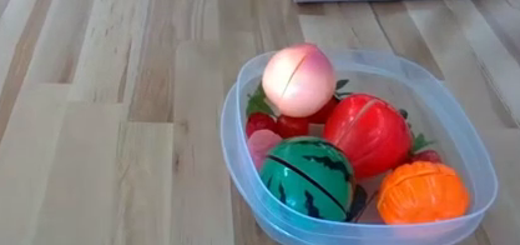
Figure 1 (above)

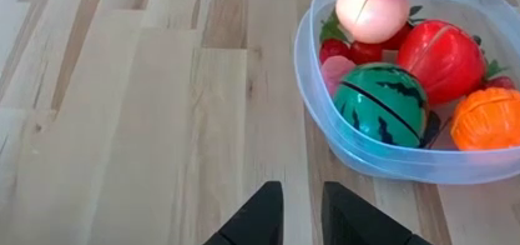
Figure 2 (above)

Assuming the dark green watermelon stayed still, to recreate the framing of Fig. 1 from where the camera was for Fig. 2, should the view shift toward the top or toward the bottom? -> toward the top
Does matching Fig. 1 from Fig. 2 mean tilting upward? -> yes
